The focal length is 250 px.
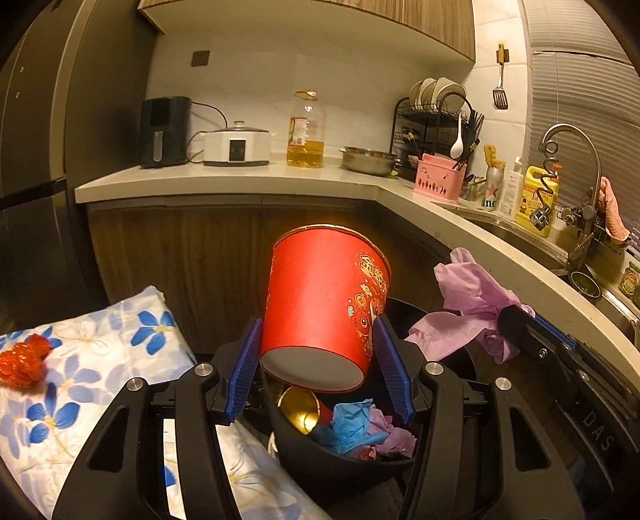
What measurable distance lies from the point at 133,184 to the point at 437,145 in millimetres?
1143

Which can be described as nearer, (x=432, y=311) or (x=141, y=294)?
(x=141, y=294)

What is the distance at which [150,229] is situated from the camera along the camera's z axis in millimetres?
623

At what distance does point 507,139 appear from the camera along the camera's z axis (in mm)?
700

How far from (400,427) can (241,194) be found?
659 millimetres

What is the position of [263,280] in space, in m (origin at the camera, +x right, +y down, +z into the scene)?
(-0.182, 0.061, 0.799)

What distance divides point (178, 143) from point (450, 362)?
1.096 metres

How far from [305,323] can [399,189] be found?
71.9 cm

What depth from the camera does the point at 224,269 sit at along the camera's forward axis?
745mm

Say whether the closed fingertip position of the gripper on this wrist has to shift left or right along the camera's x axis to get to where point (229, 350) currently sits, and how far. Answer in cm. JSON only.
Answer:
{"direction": "left", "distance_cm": 3.5}

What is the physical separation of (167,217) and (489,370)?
0.868 metres

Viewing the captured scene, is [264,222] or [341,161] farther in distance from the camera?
[341,161]

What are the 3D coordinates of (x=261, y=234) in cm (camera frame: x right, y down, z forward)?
(-17.2, -8.2, 72.5)

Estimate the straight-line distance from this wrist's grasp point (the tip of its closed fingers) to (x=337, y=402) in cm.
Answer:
29.0

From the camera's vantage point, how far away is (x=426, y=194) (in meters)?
0.723

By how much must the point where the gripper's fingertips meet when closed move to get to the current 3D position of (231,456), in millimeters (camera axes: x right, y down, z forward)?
(-86, 157, 45)

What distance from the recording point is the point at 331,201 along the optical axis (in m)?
0.732

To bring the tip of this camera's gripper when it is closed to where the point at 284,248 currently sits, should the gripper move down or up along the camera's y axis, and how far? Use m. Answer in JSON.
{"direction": "up", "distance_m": 0.043}

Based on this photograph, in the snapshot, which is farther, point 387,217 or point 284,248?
point 387,217

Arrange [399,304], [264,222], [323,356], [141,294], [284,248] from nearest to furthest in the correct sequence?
[323,356] < [284,248] < [399,304] < [141,294] < [264,222]

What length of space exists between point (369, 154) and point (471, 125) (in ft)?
1.727

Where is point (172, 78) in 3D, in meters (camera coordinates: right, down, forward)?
(-0.717, -0.898, 0.793)

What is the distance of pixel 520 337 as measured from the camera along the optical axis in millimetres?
98

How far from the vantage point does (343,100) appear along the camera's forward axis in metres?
1.067

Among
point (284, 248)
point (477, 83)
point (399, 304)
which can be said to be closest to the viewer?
point (284, 248)

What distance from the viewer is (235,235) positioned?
70.5cm

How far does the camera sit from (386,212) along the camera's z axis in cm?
71.4
